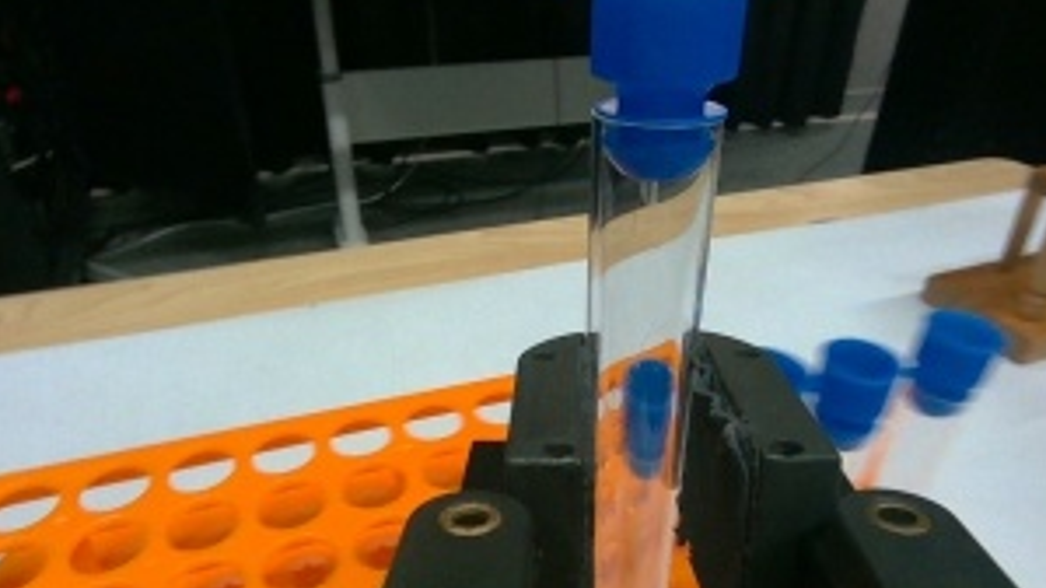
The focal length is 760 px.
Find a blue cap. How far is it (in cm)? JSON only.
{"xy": [967, 341], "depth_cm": 15.6}
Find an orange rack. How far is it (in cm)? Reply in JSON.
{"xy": [239, 523], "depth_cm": 20.1}
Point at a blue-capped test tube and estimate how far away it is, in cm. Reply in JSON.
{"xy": [666, 5], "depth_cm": 6.1}
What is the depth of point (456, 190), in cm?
201.8
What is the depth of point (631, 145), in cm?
6.7
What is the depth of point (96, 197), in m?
1.814
